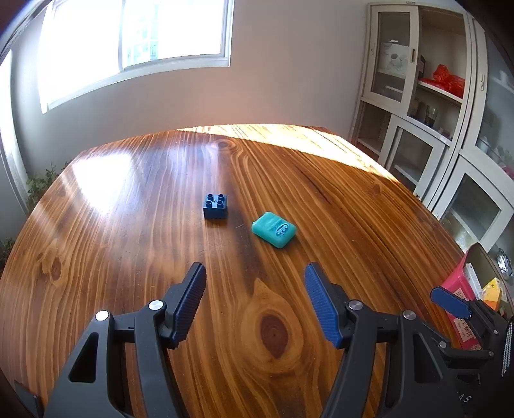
How wide is the teal case from the gripper's point of view? No need to be exact. Tell me briefly. 52 mm
Estimate how far from the lens the sunlit wooden worktop is. No need to be exact. Tell me briefly. Estimated at 258 mm.
Calculate the distance from the blue brick at (215, 207) to the sunlit wooden worktop at (135, 225). No need to be exact. Answer in a sentence. It comes to 127 mm.
